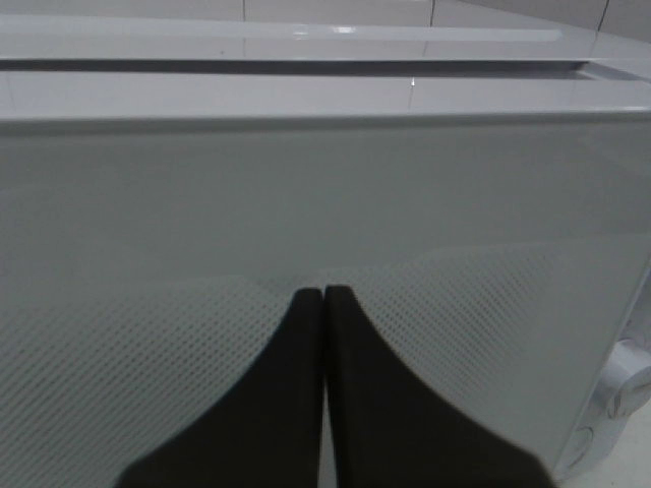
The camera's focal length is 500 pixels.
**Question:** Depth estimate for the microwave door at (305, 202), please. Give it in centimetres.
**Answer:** 11.5 centimetres

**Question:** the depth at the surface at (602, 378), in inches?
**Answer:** 8.7 inches

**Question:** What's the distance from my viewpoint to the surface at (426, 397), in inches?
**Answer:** 2.9 inches

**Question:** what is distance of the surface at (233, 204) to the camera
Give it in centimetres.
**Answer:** 11.0 centimetres

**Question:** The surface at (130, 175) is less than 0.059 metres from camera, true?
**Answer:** no

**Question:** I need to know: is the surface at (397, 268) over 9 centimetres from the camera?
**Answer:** yes

